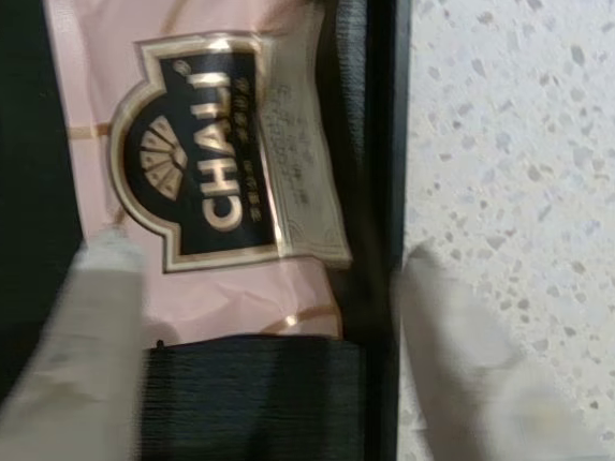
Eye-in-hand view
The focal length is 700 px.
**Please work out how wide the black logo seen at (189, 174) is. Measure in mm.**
35 mm.

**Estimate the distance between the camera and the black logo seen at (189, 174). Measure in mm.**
161 mm.

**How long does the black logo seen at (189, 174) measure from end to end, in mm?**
53 mm.

